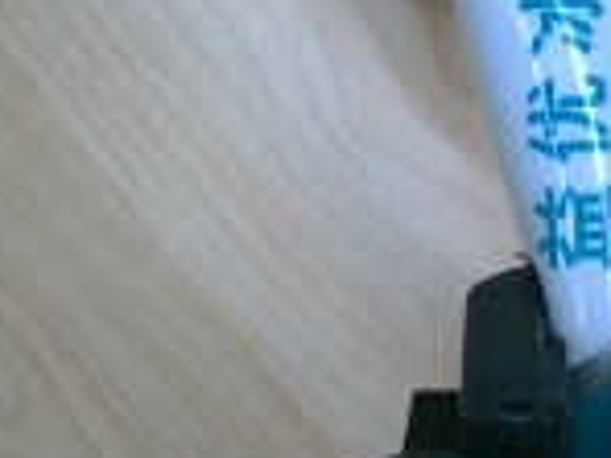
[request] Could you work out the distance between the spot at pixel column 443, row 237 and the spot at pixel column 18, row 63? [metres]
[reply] around 0.106 metres
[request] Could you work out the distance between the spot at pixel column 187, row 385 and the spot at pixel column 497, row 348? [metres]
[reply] around 0.125 metres
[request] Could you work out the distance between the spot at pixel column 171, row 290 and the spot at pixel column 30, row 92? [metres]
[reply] around 0.058 metres
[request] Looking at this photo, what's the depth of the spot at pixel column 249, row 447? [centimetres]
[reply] around 19.3 centimetres
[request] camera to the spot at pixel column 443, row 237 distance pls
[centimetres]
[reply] around 19.8 centimetres
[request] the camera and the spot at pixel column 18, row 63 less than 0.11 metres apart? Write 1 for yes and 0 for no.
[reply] 0
